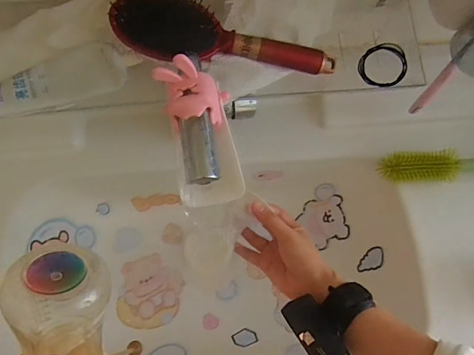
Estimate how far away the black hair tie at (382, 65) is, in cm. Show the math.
Edges: (356, 66), (408, 66)
Physical size ≈ 6.0 cm
Size in the image = 408 − 356 = 52 px
Focal length ≈ 380 px
Distance from the camera = focal length × physical size ÷ size in the image = 380 × 6.0 ÷ 52 = 43.8 cm
